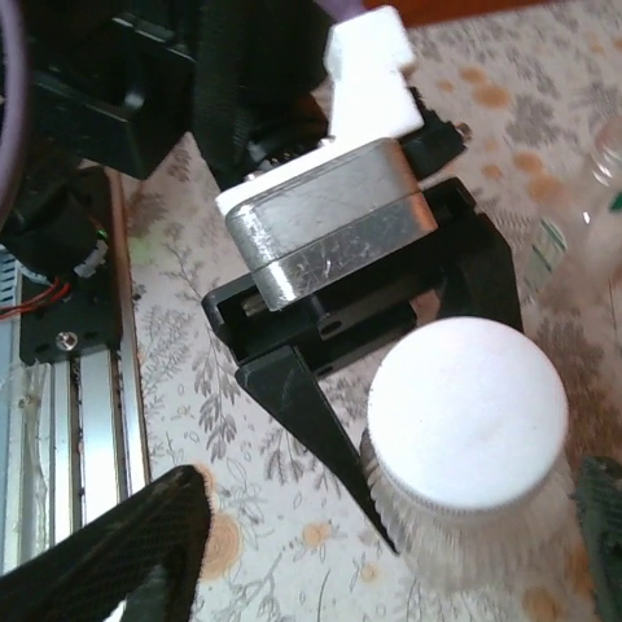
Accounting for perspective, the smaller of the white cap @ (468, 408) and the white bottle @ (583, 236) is the white cap.
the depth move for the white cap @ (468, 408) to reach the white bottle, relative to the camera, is farther
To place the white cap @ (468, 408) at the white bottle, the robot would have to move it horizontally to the right in the image.
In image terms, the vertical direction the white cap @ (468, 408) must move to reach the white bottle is up.
